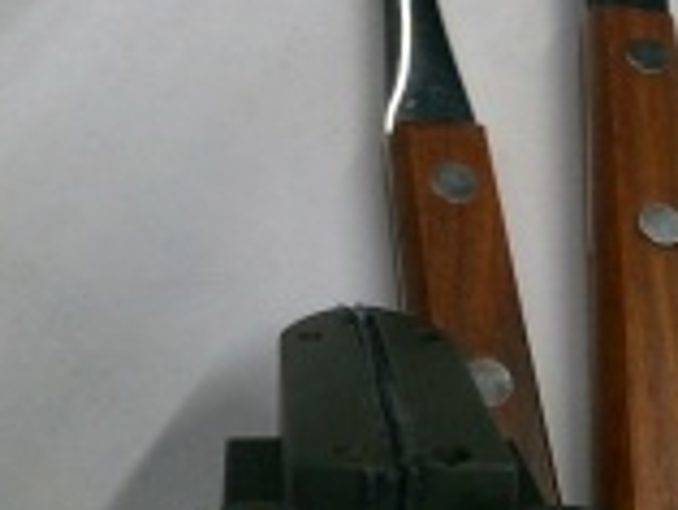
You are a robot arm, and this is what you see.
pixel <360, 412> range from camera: 8.0cm
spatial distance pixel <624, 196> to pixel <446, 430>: 5.9cm
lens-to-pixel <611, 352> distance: 11.6cm
